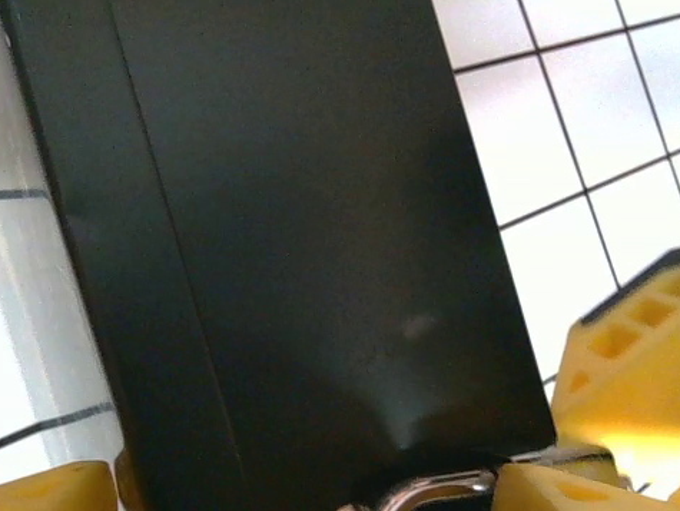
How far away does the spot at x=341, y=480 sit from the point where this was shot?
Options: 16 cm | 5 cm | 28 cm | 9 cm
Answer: 9 cm
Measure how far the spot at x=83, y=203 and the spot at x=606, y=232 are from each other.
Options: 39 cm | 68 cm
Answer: 39 cm
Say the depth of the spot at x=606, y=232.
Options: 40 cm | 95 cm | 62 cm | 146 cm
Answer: 40 cm
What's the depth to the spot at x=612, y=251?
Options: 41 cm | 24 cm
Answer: 41 cm
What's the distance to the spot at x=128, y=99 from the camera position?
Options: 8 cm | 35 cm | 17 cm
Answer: 8 cm
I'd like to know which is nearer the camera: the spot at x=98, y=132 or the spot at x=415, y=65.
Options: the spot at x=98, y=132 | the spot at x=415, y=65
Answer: the spot at x=98, y=132
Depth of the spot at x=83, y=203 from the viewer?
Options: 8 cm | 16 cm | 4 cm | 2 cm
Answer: 8 cm
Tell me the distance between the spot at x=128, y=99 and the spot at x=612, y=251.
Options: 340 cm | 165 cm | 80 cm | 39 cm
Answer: 39 cm
